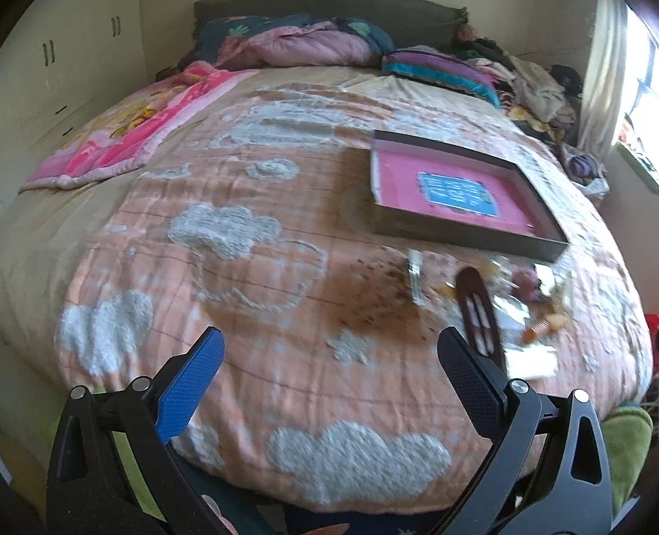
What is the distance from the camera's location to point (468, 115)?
68.2 centimetres

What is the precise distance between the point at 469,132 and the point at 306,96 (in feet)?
1.478

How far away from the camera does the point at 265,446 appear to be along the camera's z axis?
6.58 inches

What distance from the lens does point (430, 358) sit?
20.8 centimetres

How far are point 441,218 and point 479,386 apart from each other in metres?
0.220

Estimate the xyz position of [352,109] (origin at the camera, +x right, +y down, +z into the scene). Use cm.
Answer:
(5.5, -37.5, 53.7)

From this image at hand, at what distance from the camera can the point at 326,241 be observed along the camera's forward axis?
0.277 m

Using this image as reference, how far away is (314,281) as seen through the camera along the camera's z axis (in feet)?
0.801

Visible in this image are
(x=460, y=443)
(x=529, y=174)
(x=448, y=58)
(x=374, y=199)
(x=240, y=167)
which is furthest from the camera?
(x=448, y=58)

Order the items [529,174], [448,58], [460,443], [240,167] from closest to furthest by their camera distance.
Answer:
[460,443]
[240,167]
[529,174]
[448,58]

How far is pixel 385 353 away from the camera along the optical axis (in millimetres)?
210

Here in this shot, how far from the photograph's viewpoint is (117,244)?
0.255 metres

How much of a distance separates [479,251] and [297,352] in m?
0.243

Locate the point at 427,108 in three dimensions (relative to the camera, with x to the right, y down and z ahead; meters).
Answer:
(0.290, -0.466, 0.624)

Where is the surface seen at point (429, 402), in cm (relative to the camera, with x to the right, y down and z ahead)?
(8.3, 11.3, 18.6)

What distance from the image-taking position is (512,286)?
0.234 m

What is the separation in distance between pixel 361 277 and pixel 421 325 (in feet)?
0.220

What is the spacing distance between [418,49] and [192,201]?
134.4cm

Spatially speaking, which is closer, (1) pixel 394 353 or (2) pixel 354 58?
(1) pixel 394 353

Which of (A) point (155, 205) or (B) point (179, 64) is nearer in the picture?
(A) point (155, 205)

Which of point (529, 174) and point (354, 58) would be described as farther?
point (354, 58)

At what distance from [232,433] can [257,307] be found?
115 mm

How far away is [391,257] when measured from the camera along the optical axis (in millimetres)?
220
